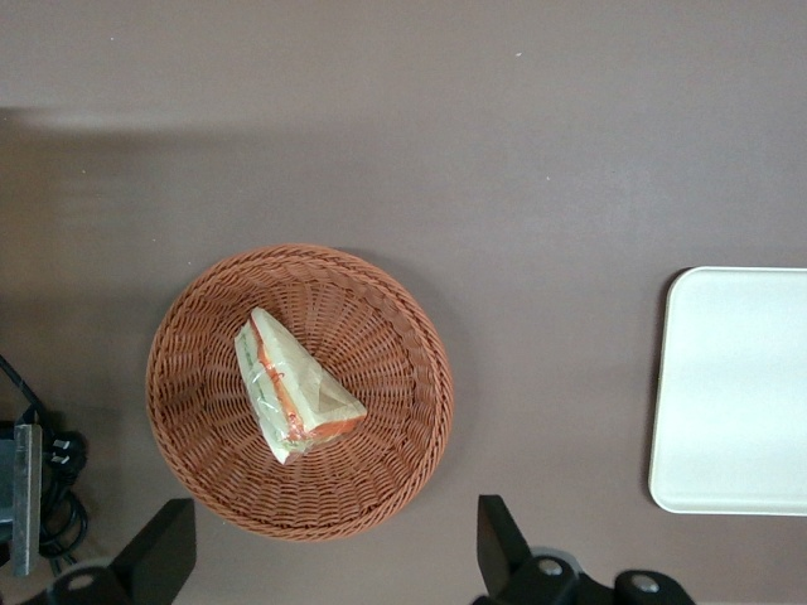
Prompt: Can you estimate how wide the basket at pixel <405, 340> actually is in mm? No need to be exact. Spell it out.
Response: Two hundred eighty-nine millimetres.

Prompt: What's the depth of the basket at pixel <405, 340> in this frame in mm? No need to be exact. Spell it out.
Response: Four hundred eighty-seven millimetres.

